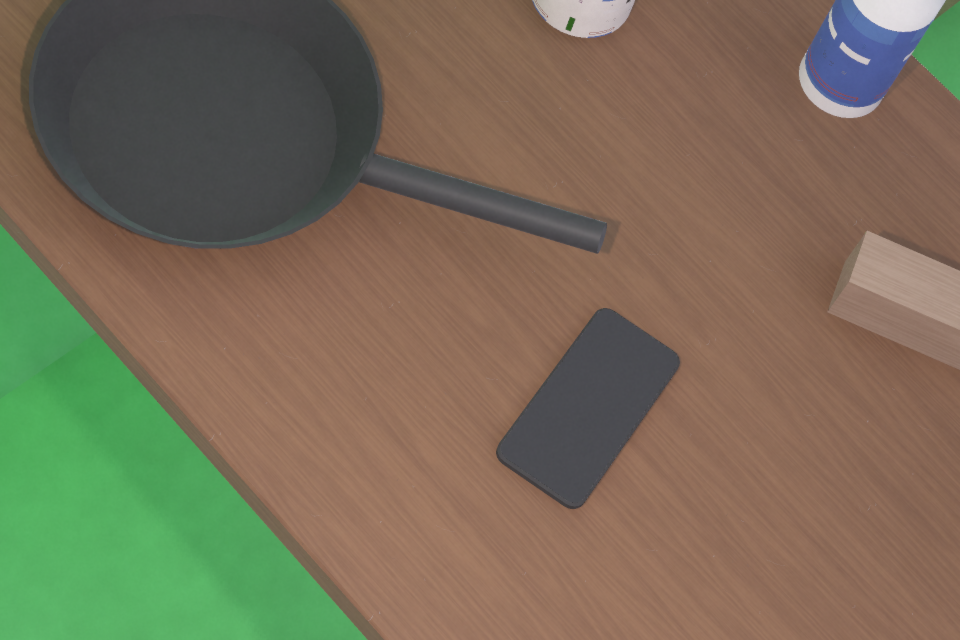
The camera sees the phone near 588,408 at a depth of 5 ft.
